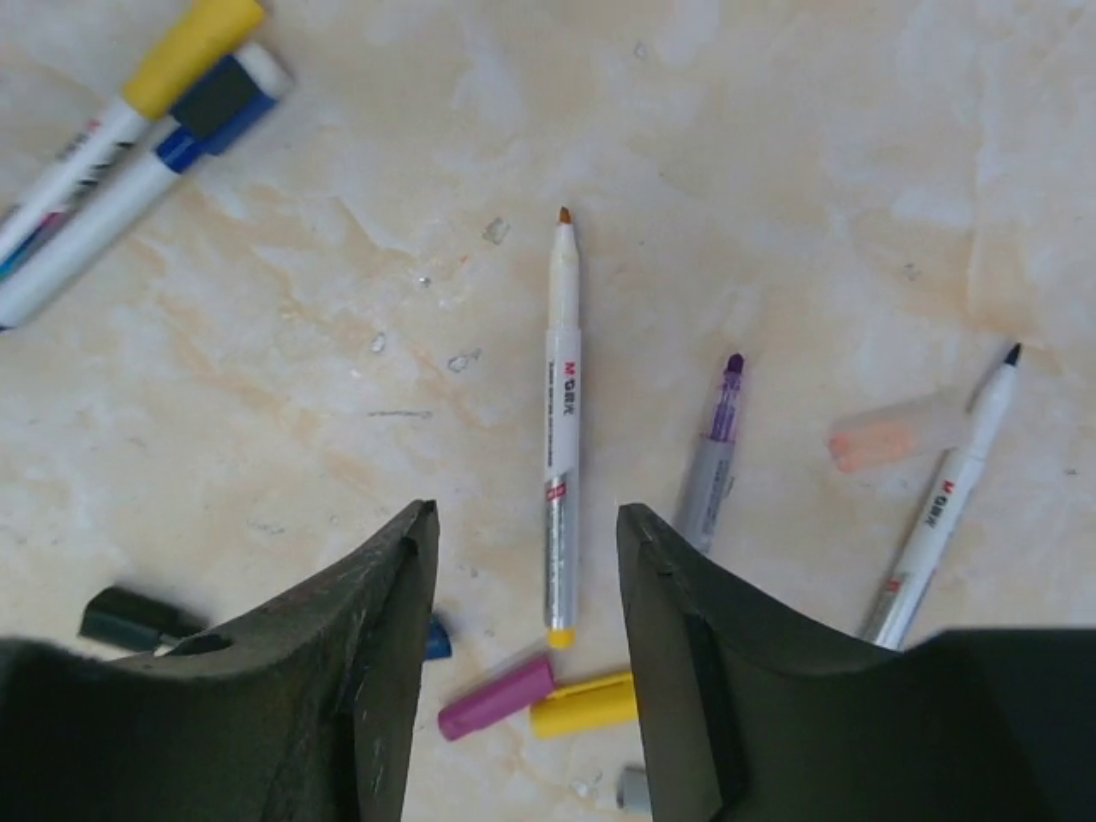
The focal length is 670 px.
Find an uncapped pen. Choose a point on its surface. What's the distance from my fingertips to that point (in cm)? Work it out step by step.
Where the fingertips would meet: pixel (530, 507), depth ≈ 14.9 cm
Uncapped pen: pixel (560, 446), depth ≈ 20.1 cm
Ahead = object depth - fingertip depth = 20.1 - 14.9 = 5.2 cm
Right of the fingertips ≈ 0.8 cm
Down from the fingertips ≈ -1.1 cm
Distance = √(ahead² + right² + down²) = √(5.2² + 0.8² + (-1.1)²) = 5.4 cm
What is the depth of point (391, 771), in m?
0.101
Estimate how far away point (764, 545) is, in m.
0.215
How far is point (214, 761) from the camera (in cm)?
5.2
